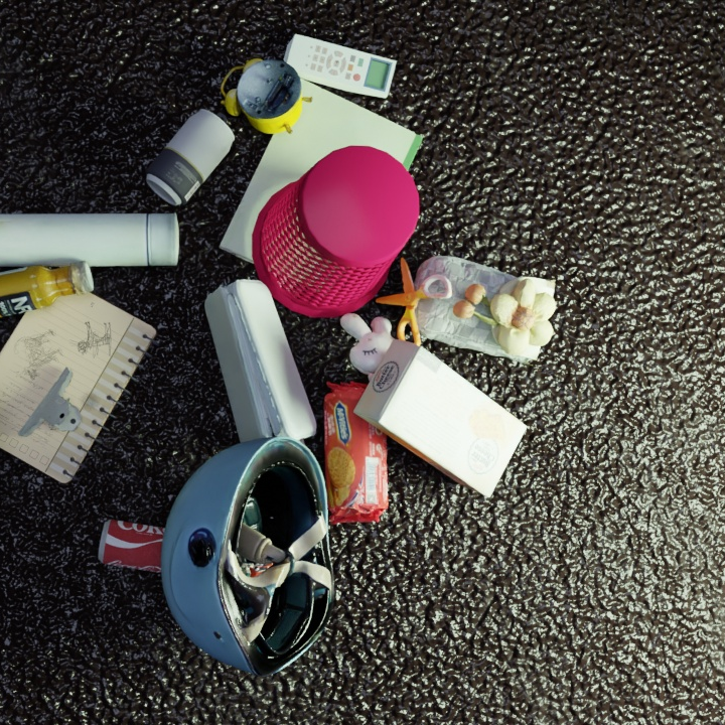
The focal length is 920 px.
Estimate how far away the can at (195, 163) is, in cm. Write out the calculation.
Edges: (222, 119), (158, 196)
True span ~ 12.7 cm
Span in pixels = sqrt((222 - 158)**2 + (196 - 119)**2) = 100 px
Distance = focal length * true span / span in pixels = 920 * 12.7 / 100 = 116.8 cm
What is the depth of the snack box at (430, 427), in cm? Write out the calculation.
Edges: (374, 371), (508, 461)
True span ~ 19.6 cm
Span in pixels = sqrt((508 - 374)**2 + (461 - 371)**2) = 161 px
Distance = focal length * true span / span in pixels = 920 * 19.6 / 161 = 112.0 cm
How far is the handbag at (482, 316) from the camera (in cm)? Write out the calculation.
Edges: (414, 278), (553, 313)
True span ~ 17.8 cm
Span in pixels = sqrt((553 - 414)**2 + (313 - 278)**2) = 143 px
Distance = focal length * true span / span in pixels = 920 * 17.8 / 143 = 114.5 cm
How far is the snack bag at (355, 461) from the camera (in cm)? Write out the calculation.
Edges: (353, 382), (357, 522)
True span ~ 17.3 cm
Span in pixels = sqrt((357 - 353)**2 + (522 - 382)**2) = 140 px
Distance = focal length * true span / span in pixels = 920 * 17.3 / 140 = 113.7 cm
